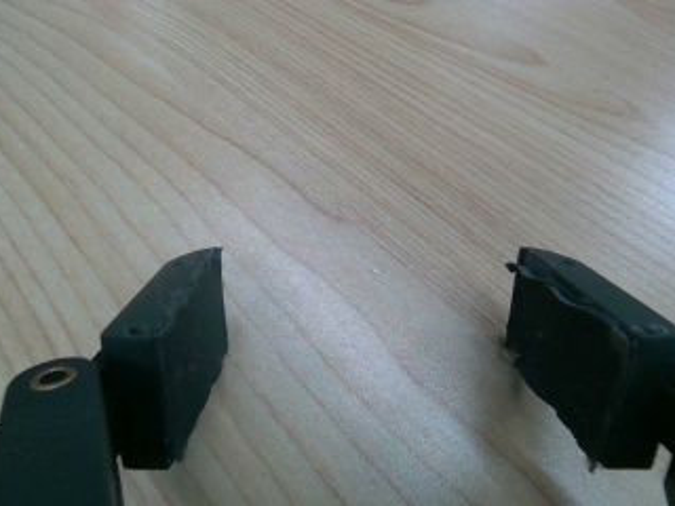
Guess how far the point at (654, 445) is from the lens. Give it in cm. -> around 6.6 centimetres
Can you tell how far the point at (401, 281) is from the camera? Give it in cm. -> around 11.4 centimetres
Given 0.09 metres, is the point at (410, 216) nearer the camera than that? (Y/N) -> N
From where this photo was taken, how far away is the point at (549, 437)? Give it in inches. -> around 3.8 inches
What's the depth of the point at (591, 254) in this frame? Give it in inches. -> around 4.7 inches
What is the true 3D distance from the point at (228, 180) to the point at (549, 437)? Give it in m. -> around 0.101 metres
